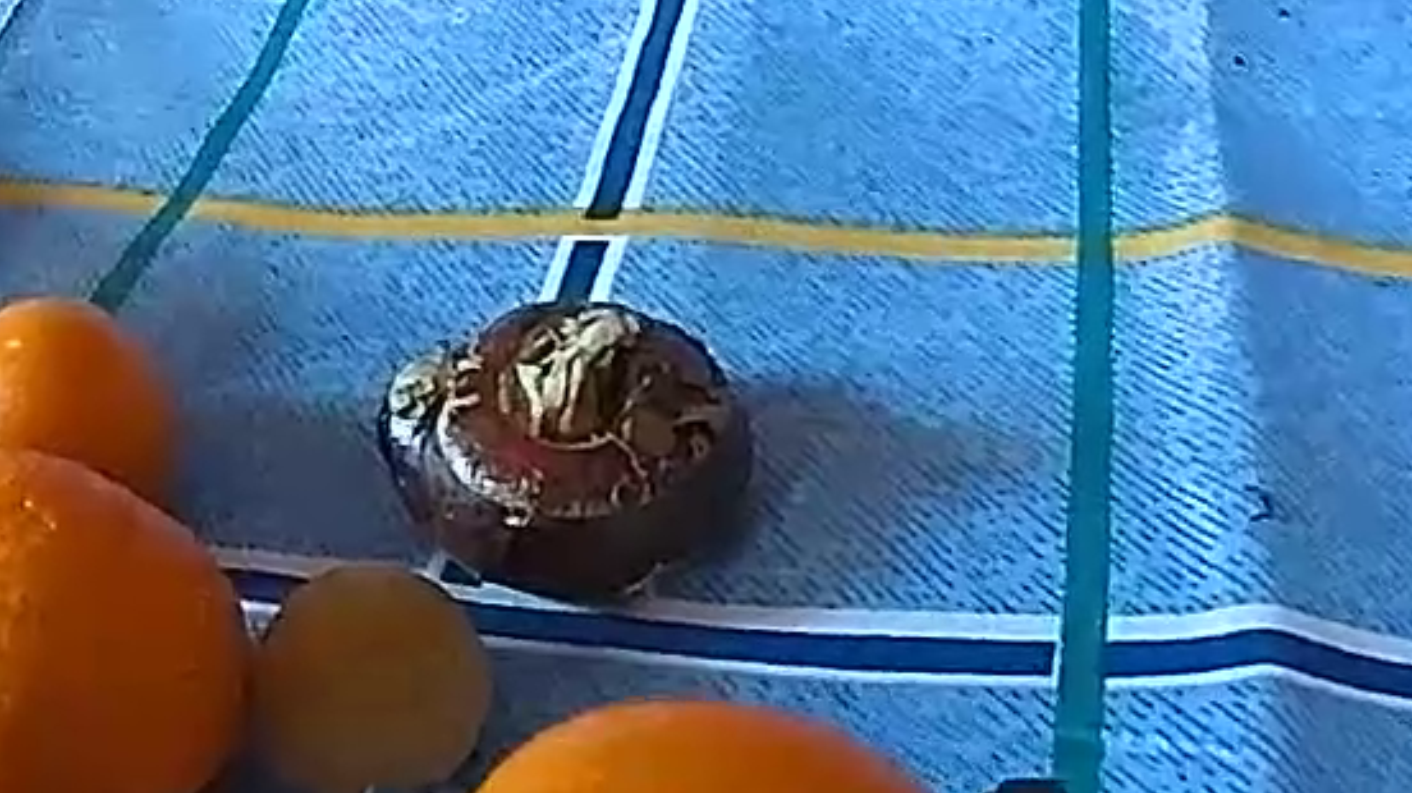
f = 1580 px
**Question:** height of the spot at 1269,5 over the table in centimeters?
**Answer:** 1.5 cm.

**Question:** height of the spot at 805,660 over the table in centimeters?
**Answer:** 0.0 cm.

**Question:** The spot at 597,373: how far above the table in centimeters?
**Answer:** 2.4 cm.

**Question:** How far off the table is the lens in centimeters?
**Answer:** 14.3 cm.

